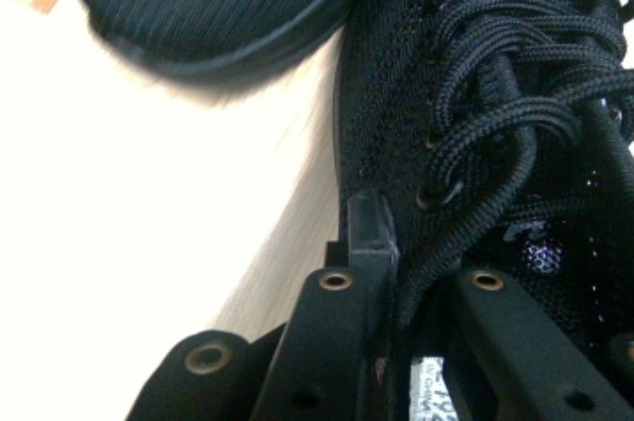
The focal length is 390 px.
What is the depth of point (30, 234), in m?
0.171
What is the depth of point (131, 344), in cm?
16.7
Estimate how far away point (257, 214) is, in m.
0.173
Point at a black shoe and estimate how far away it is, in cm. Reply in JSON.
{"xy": [192, 36], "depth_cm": 13.6}
